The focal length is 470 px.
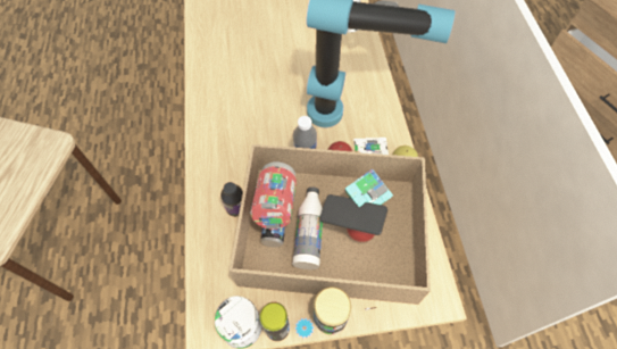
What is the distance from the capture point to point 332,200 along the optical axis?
1.063 m

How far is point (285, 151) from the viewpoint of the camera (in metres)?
1.097

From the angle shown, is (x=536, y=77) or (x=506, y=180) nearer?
(x=536, y=77)

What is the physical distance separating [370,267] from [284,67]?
62.8cm

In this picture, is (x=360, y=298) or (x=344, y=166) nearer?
(x=360, y=298)

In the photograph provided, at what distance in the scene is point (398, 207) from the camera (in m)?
1.144

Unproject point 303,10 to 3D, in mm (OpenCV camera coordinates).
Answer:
(-13, -525, 1460)

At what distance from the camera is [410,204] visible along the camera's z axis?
45.21 inches

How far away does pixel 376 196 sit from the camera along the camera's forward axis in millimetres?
1043

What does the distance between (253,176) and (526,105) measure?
70.7 centimetres

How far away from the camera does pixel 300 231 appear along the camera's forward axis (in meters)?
1.061

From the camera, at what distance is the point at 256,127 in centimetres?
125.5

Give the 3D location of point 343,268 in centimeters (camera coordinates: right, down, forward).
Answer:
(8.0, 21.2, 107.6)

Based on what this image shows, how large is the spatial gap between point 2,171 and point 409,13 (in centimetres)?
124.8

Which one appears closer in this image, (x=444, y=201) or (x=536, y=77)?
(x=536, y=77)

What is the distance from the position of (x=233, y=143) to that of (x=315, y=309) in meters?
0.503

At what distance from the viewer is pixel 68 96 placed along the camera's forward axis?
6.819 feet
